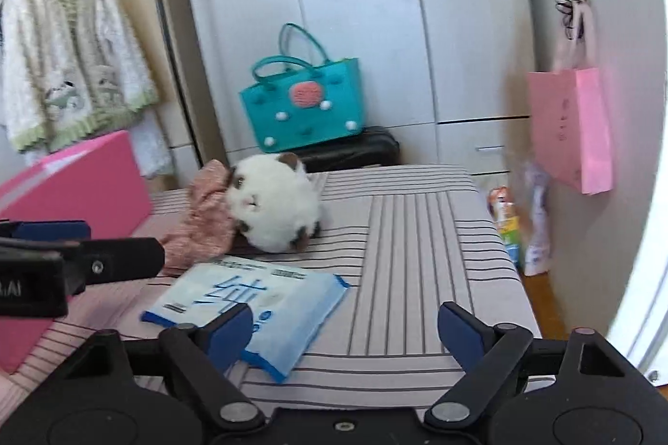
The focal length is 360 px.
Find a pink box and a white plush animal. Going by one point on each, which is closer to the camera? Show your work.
Pink box: pixel (92, 182), depth ≈ 30.5 cm
White plush animal: pixel (271, 197), depth ≈ 25.0 cm
Comparison: 25.0 < 30.5
Closer: white plush animal
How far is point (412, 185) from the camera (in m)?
0.361
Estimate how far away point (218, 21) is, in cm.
94.8
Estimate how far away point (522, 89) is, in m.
0.976
